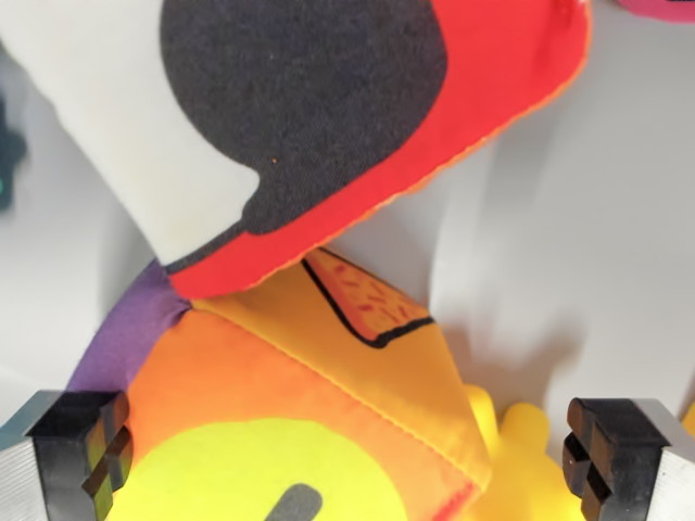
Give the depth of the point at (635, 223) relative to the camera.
roughly 6.7 in
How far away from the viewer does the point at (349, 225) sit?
roughly 3.5 in
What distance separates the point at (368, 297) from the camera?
roughly 5.7 in
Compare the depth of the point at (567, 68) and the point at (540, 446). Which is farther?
the point at (540, 446)
